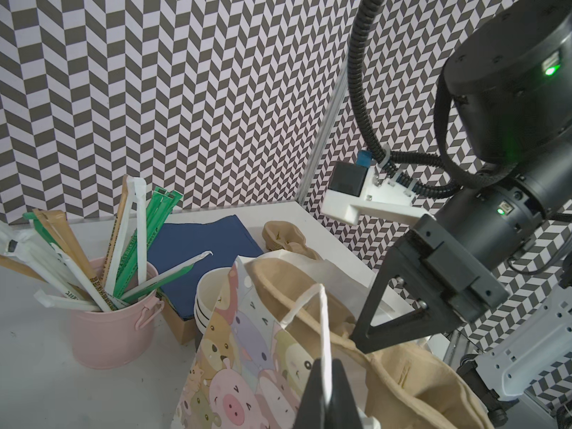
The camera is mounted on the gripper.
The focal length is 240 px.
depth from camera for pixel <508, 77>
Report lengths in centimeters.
It's about 10.9 centimeters away.
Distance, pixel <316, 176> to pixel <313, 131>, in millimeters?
Close to 173 millimeters.
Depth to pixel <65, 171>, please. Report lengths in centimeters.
Looks like 51.7 centimeters.
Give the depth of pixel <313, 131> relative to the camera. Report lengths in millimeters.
Approximately 920 millimeters.
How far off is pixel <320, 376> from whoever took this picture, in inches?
Approximately 3.0 inches.
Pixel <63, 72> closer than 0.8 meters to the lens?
Yes.
